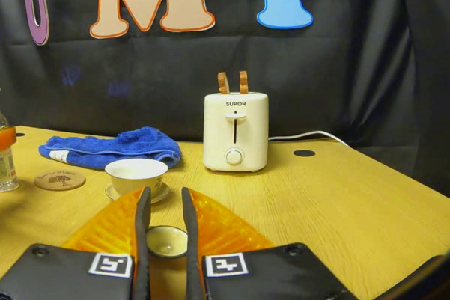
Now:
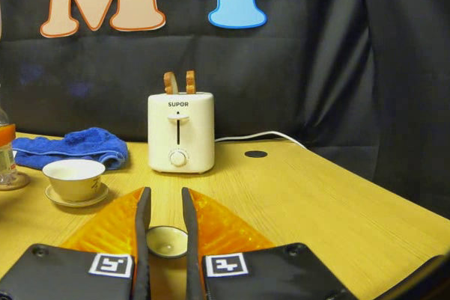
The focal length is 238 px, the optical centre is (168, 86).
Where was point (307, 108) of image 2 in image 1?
[353, 108]
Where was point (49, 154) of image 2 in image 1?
[102, 153]
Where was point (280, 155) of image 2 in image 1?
[326, 155]
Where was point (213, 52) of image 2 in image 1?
[263, 52]
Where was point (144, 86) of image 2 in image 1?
[196, 86]
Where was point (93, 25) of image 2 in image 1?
[143, 25]
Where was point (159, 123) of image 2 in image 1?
[216, 122]
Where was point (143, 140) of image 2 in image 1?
[196, 139]
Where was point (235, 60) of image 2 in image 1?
[284, 60]
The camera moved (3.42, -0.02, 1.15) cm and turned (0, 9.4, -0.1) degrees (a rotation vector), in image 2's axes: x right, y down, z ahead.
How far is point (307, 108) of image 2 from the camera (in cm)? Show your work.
Match in image 1: (353, 108)
Lens distortion: too large to triangulate
Estimated depth ≈ 61.5 cm
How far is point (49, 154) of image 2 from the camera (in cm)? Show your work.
Match in image 1: (102, 153)
Lens distortion: too large to triangulate
Estimated depth ≈ 44.8 cm
